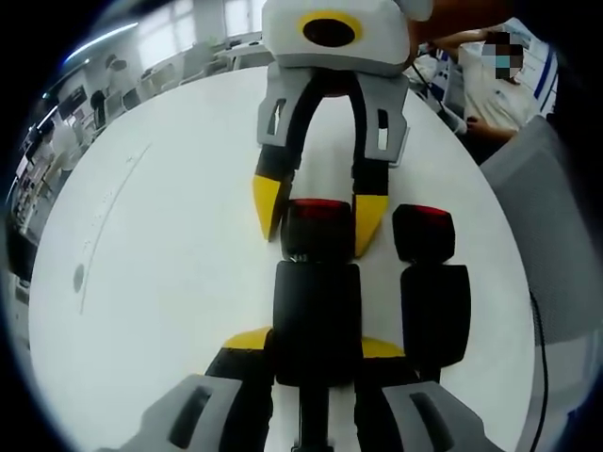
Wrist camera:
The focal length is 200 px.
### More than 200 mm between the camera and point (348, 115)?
Yes.

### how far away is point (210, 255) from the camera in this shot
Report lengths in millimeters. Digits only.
149

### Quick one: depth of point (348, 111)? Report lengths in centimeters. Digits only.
27.3

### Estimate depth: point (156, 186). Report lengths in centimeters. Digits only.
18.5

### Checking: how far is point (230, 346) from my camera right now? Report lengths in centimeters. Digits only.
8.7

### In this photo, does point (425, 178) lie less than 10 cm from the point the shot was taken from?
No.

